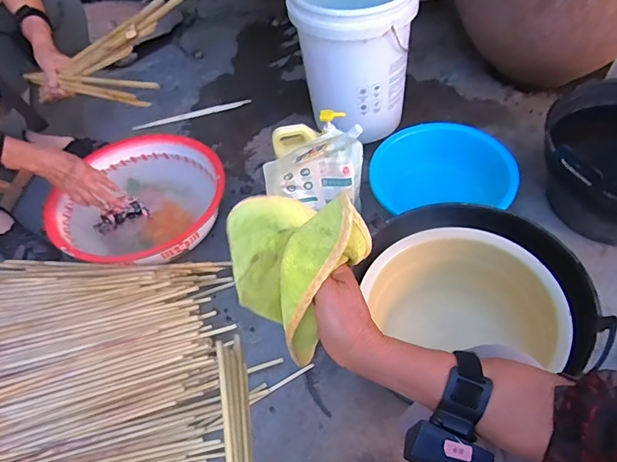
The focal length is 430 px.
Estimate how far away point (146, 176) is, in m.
0.971
